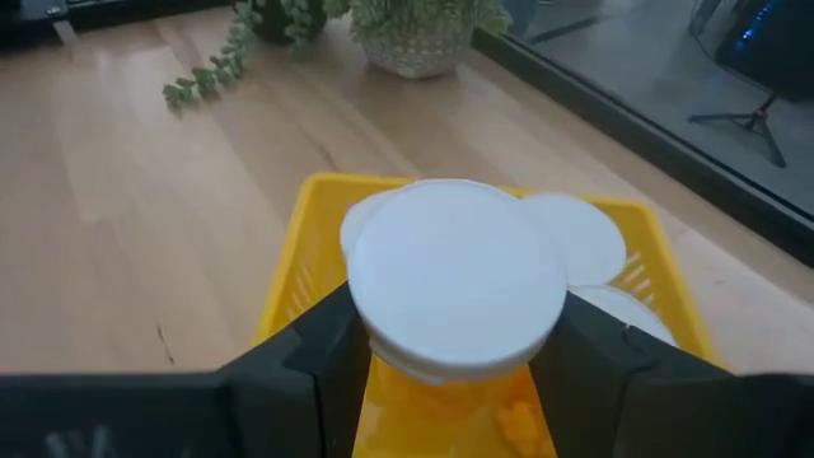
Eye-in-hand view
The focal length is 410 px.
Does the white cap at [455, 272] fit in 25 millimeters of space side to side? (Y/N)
N.

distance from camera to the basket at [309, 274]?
About 162 millimeters.

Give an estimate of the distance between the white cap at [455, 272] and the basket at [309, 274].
About 92 millimeters.

